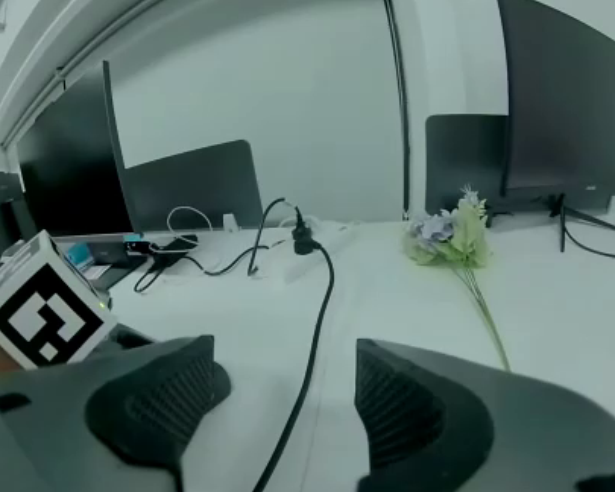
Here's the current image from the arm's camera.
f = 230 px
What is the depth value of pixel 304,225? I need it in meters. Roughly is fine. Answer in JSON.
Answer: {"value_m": 0.47}
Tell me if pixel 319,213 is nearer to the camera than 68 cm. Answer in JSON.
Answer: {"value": false}
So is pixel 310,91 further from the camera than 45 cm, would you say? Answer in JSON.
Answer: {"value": true}
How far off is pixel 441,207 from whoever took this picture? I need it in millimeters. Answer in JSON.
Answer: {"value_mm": 520}
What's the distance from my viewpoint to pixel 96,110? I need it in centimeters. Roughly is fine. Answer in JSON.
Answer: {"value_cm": 25}
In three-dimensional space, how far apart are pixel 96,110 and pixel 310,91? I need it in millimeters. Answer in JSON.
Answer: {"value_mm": 629}
